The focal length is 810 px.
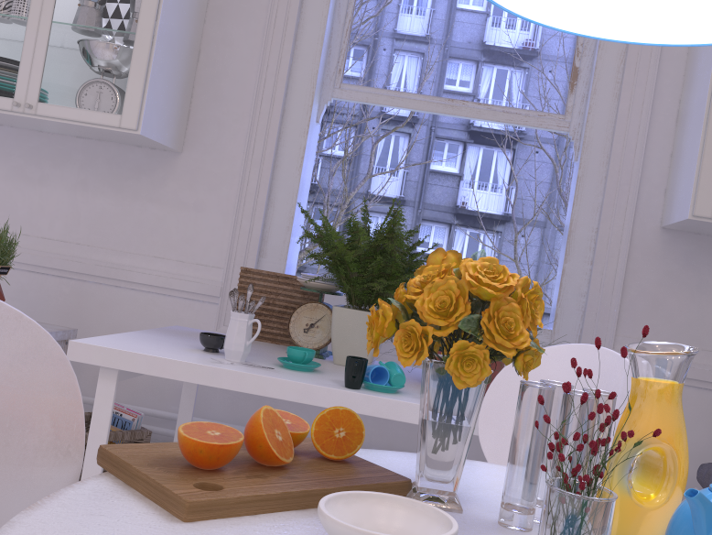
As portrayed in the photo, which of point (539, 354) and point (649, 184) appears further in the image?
point (649, 184)

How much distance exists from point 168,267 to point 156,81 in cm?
71

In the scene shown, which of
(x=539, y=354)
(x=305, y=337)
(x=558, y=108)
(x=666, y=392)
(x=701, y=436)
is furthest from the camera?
(x=558, y=108)

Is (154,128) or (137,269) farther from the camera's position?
(137,269)

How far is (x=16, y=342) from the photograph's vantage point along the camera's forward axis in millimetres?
947

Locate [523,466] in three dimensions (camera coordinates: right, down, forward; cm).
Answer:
(21, 25, 102)

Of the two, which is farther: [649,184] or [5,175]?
[5,175]

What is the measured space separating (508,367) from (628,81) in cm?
157

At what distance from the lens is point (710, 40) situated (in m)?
1.39

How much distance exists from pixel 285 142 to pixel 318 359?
0.98 m

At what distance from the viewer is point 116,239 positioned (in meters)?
3.16

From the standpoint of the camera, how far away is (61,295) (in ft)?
10.5

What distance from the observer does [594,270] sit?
289 cm

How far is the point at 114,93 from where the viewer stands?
2.75 metres

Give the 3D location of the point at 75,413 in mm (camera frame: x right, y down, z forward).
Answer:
(-345, 180, 1023)

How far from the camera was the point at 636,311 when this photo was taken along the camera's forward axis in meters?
2.86

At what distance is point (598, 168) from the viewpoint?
293 cm

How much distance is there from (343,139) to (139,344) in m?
4.42

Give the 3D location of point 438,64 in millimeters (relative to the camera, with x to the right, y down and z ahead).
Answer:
(322, -789, 3134)

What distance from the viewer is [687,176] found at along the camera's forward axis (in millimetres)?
2565

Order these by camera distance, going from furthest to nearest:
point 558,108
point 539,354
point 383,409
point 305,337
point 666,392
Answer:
point 558,108, point 305,337, point 383,409, point 539,354, point 666,392

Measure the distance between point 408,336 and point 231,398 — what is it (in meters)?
2.15

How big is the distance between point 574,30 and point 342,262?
44.7 inches
